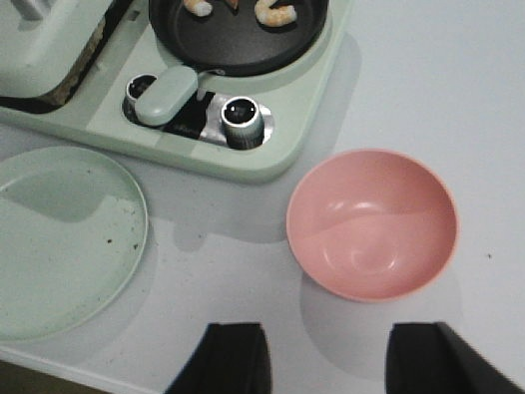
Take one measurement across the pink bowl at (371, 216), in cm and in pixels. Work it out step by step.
Real size ≈ 13.3 cm
Edges: (286, 225), (457, 225)
Apparent size = 457 - 286 = 171 px
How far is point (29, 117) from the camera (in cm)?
43.1
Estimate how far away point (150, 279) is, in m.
0.426
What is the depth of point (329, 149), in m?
0.479
